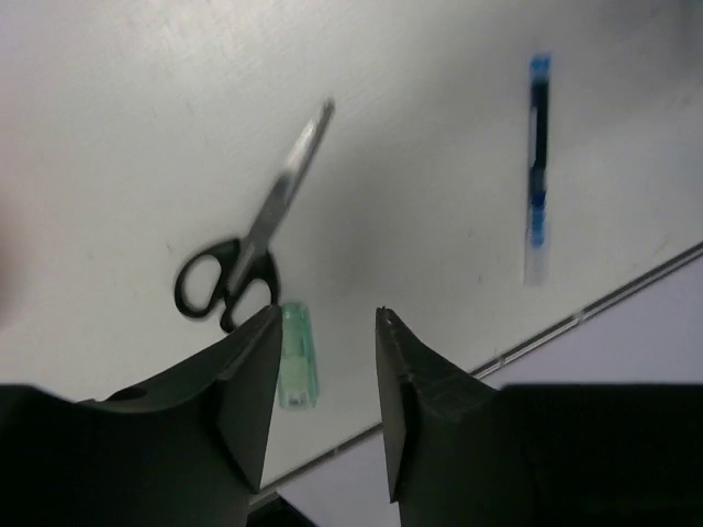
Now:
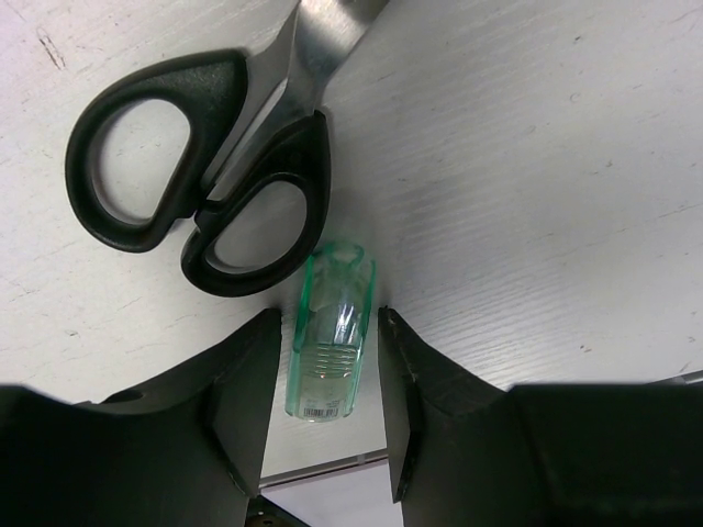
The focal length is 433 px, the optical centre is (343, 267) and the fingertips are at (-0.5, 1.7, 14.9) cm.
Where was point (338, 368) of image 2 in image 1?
[301, 371]
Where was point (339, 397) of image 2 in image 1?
[305, 391]
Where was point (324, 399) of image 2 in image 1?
[297, 392]
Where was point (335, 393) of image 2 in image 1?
[302, 387]
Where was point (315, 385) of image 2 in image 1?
[291, 383]
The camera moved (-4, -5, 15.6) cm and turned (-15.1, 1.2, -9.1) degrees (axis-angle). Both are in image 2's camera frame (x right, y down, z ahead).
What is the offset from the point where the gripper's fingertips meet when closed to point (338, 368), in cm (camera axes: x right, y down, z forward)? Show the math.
Match in image 1: (301, 371)
Lens distortion: small
With the camera's turn undone = (301, 371) rotated by (15.1, -1.2, 9.1) degrees = (286, 247)
Parallax in y = 247 - 368 = -121 px
Pixels from centre = 247 - 267 = -20 px
Depth = (focal length × move down - pixels from centre × move ahead) / parallax = (433 × (-5) - (-20) × 15.6) / (-121) = (-2165 - (-312)) / (-121) = -1853 / (-121) = 15.3 cm
Right of the camera = (x - centre x) × depth / focal length = (338 - 343) × 15.3 / 433 = -0.2 cm
Down from the camera = (y - centre y) × depth / focal length = (368 - 267) × 15.3 / 433 = 3.6 cm
Offset = (right, down, depth) - fingertips = (-0.2, 3.6, 15.3) - (-0.5, 1.7, 14.9) = (0.3, 1.9, 0.4) cm
Would closing now pinch that exact spot? maybe
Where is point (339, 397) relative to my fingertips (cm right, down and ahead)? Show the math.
Match in image 1: (305, 391)
Lens distortion: small
With the camera's turn undone = (305, 391) rotated by (15.1, -1.2, 9.1) degrees = (288, 266)
Parallax in y = 266 - 397 = -131 px
Pixels from centre = 266 - 267 = -1 px
Depth = (focal length × move down - pixels from centre × move ahead) / parallax = (433 × (-5) - (-1) × 15.6) / (-131) = (-2165 - (-15.6)) / (-131) = -2149.4 / (-131) = 16.4 cm
Right of the camera = (x - centre x) × depth / focal length = (339 - 343) × 16.4 / 433 = -0.2 cm
Down from the camera = (y - centre y) × depth / focal length = (397 - 267) × 16.4 / 433 = 4.9 cm
Offset = (right, down, depth) - fingertips = (-0.2, 4.9, 16.4) - (-0.5, 1.7, 14.9) = (0.3, 3.2, 1.5) cm
Would closing now pinch that exact spot? no
